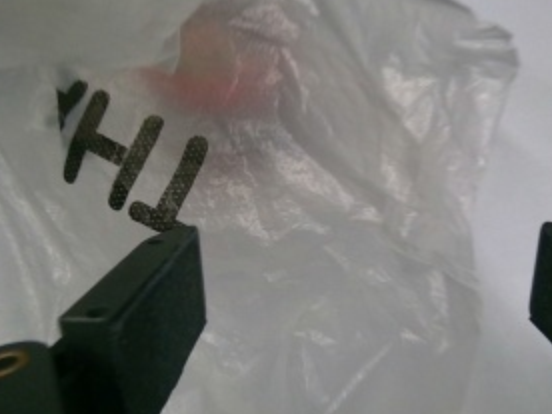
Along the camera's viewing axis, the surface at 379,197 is 233 millimeters out.
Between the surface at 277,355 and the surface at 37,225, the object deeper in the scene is the surface at 37,225.
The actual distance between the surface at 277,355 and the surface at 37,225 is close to 138 millimeters.
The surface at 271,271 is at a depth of 213 millimeters.
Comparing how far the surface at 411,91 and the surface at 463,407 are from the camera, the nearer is the surface at 463,407.
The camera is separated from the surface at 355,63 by 285 millimeters.
